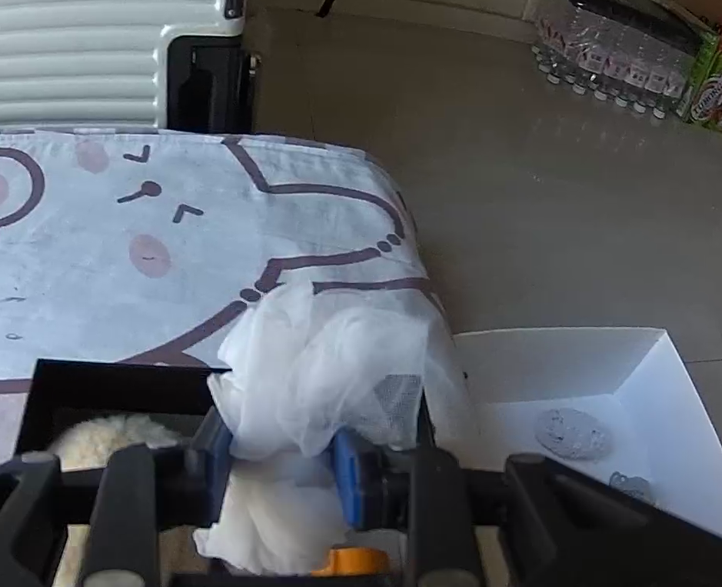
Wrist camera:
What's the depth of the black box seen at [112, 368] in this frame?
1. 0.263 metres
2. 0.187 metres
1. 0.263 metres
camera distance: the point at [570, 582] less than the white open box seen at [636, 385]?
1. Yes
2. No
1. Yes
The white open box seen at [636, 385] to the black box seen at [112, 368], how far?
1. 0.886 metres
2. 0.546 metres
2. 0.546 metres
